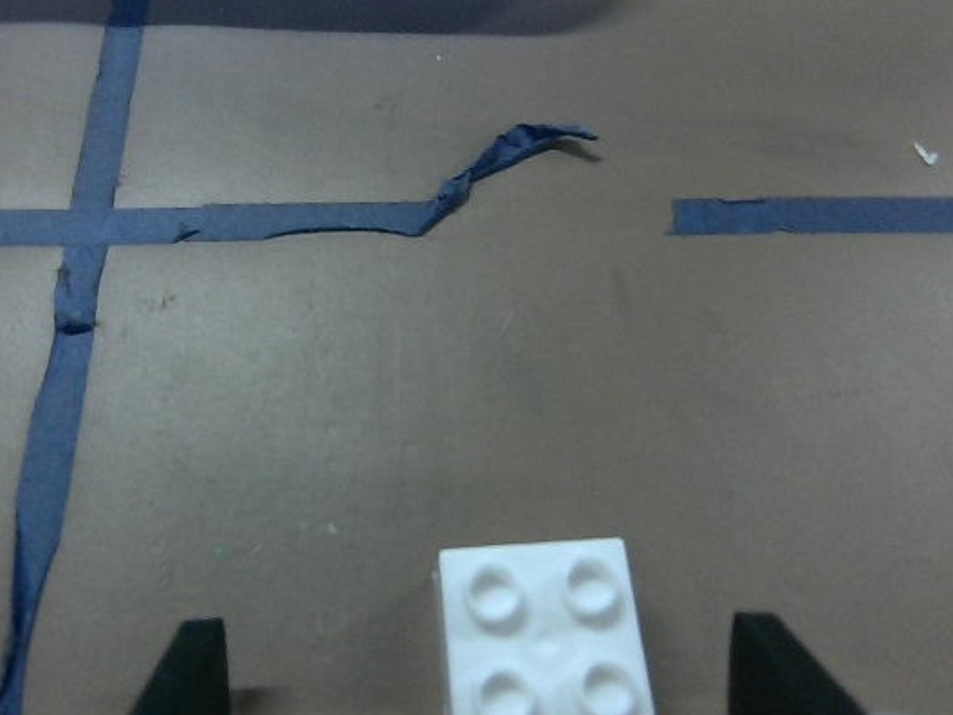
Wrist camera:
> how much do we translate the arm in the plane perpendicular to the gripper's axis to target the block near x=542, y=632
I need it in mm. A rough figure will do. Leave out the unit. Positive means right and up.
+9, +13
